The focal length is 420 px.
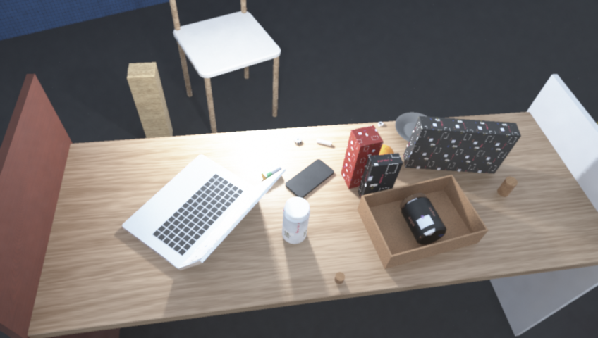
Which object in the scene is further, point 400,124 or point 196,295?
point 400,124

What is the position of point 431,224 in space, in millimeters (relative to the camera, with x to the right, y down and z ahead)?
(362, 153, 1153)

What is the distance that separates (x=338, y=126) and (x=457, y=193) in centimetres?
45.8

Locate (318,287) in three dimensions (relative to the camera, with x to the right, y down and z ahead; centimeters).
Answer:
(5.1, 31.4, 111.8)

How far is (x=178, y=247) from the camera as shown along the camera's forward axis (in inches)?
45.24

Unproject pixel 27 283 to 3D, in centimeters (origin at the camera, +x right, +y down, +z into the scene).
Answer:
(-65.4, 27.6, 101.9)

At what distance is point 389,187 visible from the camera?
1260 millimetres

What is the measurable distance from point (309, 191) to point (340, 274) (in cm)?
28.5

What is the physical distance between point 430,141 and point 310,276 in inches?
21.38

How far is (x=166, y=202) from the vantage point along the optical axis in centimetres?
123.5

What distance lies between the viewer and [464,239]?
117.3 cm

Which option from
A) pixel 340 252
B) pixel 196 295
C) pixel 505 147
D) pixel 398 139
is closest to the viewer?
pixel 196 295

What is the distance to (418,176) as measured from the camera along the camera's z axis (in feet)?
4.497

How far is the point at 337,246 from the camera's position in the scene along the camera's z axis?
1.197 meters

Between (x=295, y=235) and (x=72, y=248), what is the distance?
1.969ft

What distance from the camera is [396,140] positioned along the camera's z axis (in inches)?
57.55

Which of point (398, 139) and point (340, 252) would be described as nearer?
point (340, 252)

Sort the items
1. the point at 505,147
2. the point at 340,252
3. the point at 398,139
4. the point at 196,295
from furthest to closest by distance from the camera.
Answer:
the point at 398,139 > the point at 505,147 > the point at 340,252 > the point at 196,295

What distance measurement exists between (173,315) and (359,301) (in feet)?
3.298

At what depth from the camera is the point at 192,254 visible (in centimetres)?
110.8

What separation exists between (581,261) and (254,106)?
1.827 m

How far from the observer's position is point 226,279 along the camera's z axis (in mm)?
1115
